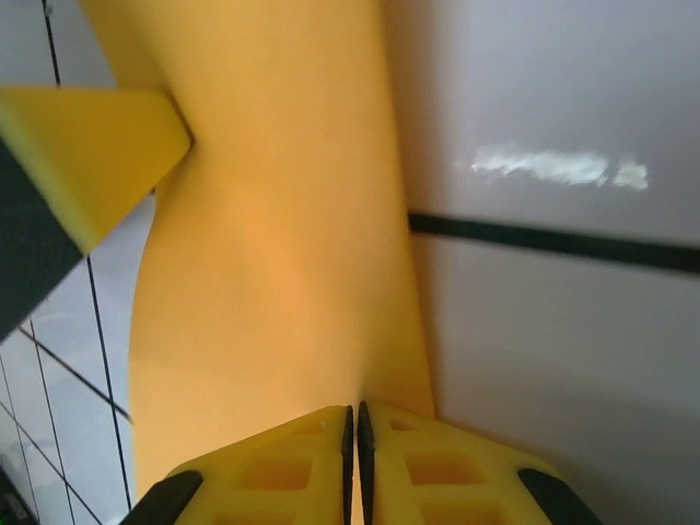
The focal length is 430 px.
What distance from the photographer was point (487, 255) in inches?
2.74

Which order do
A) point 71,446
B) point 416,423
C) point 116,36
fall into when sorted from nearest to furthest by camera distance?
point 416,423
point 116,36
point 71,446

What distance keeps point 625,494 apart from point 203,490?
2.43 inches

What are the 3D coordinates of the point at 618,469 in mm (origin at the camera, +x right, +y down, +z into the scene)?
(40, 30, 64)

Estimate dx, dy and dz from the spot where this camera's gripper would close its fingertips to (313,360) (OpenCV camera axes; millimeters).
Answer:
(-10, -13, 5)

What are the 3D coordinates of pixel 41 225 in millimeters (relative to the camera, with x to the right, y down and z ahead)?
(-61, -8, 84)

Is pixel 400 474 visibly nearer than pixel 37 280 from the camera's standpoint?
Yes

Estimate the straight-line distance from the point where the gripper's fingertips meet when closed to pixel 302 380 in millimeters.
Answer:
18

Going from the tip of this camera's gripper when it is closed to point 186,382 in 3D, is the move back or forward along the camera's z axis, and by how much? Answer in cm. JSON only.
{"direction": "forward", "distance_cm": 4.7}

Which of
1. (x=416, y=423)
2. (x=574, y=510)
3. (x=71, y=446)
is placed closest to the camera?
(x=574, y=510)

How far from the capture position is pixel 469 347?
0.07 meters

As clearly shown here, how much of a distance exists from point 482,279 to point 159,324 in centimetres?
11.2

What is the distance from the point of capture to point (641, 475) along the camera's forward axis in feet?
0.20

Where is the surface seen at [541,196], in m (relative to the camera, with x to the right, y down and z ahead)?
(0.028, -0.010, 0.062)

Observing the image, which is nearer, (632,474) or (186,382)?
(632,474)

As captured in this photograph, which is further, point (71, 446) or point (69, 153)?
point (71, 446)

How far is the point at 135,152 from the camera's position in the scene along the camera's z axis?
0.10 m

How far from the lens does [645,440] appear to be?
6.1 cm

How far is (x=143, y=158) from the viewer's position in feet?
0.32

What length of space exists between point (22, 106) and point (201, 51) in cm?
3.7

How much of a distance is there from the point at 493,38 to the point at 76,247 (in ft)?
0.28

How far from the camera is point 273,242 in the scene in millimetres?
96

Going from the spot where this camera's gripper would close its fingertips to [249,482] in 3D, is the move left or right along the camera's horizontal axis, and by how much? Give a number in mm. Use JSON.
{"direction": "left", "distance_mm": 18}

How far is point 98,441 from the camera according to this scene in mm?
218

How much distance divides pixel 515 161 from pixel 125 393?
181 millimetres

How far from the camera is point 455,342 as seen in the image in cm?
7.7

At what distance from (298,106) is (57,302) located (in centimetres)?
19.3
